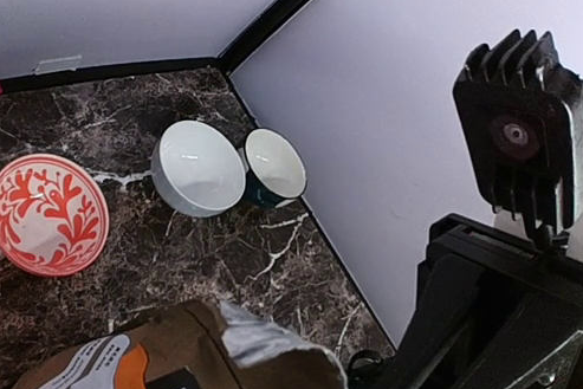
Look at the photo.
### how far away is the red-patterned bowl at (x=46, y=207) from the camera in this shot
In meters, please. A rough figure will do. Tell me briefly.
In camera coordinates, the red-patterned bowl at (x=46, y=207) has a depth of 0.34 meters.

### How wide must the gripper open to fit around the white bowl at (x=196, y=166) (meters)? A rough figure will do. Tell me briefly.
The span of the white bowl at (x=196, y=166) from edge to edge is 0.11 meters.

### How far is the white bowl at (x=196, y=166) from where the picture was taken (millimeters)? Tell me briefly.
From the viewpoint of this photo, the white bowl at (x=196, y=166) is 488 millimeters away.

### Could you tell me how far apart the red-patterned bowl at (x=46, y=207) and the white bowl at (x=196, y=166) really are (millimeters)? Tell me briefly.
The distance from the red-patterned bowl at (x=46, y=207) to the white bowl at (x=196, y=166) is 196 millimeters.

